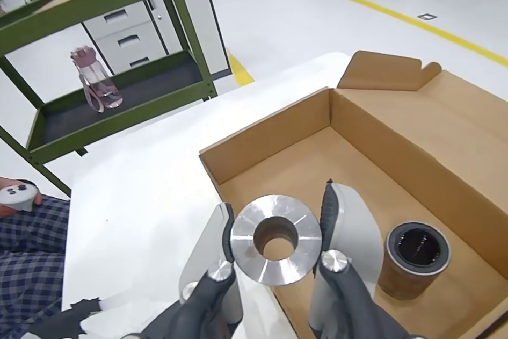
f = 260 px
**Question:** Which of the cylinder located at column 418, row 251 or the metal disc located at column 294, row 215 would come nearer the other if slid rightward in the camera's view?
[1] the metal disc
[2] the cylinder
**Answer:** 1

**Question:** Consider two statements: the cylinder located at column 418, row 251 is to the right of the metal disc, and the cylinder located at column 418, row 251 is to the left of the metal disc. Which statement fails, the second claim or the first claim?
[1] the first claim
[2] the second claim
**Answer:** 2

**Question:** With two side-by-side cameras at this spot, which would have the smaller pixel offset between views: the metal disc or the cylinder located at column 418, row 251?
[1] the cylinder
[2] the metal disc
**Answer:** 1

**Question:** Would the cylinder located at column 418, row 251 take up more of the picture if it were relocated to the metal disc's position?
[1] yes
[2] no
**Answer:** 1

